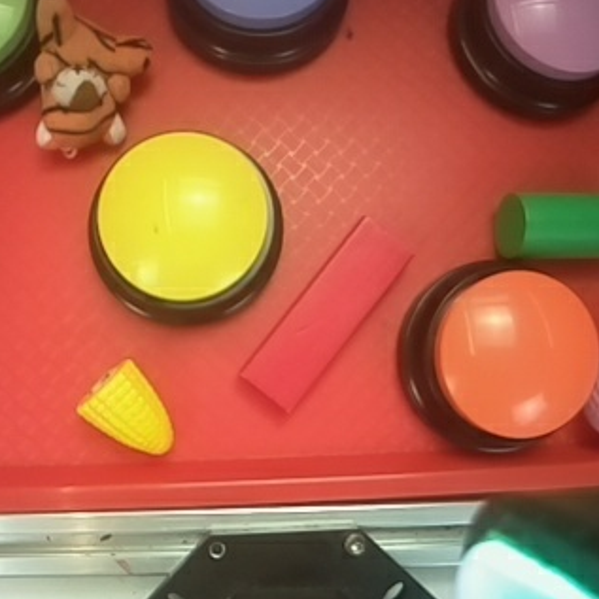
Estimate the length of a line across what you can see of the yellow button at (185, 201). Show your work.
Physical size ≈ 8.0 cm
Endpoints: (185, 131), (185, 324)
Size in the image = 324 − 131 = 193 px
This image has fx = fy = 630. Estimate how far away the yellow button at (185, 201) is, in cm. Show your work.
Distance = focal length × physical size ÷ size in the image = 630 × 8.0 ÷ 193 = 26.1 cm
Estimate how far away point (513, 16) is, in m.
0.264
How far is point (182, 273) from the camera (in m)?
0.255
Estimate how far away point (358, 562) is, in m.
0.270
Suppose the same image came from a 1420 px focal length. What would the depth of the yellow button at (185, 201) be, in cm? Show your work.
Distance = focal length × physical size ÷ size in the image = 1420 × 8.0 ÷ 193 = 58.9 cm
